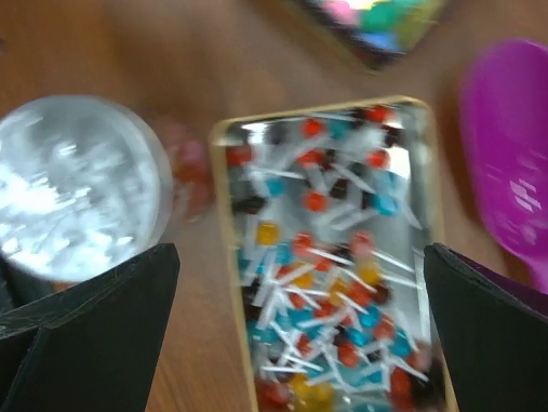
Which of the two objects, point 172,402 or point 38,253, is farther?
point 172,402

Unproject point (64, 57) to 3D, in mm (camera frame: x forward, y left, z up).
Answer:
(289, 139, 99)

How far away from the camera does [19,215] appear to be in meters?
0.190

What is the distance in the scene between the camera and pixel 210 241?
0.293m

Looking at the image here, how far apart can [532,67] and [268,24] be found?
156 mm

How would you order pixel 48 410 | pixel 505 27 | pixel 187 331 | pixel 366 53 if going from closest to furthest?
pixel 48 410, pixel 366 53, pixel 505 27, pixel 187 331

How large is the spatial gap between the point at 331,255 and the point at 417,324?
0.073 metres

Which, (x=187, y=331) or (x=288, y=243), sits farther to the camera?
(x=187, y=331)

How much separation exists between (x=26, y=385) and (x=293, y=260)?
211 millimetres

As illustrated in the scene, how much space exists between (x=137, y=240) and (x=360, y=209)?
5.55 inches

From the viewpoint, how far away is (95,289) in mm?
103

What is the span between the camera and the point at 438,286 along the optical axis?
0.425 ft

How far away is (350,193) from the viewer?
26.7 cm

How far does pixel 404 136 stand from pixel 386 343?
0.133 metres

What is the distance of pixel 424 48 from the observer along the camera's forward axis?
0.259 m

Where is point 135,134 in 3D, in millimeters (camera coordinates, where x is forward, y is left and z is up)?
(185, 59, 31)

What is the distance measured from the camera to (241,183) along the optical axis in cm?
28.0

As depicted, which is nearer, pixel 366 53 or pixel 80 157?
pixel 80 157

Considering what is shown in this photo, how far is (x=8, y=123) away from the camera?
0.188m

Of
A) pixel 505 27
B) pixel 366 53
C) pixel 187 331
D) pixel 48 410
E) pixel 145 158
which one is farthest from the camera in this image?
pixel 187 331

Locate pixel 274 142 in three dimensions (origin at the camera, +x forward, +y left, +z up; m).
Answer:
(0.269, 0.000, 0.040)

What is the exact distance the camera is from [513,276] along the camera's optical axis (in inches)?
10.66

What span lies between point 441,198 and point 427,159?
28mm
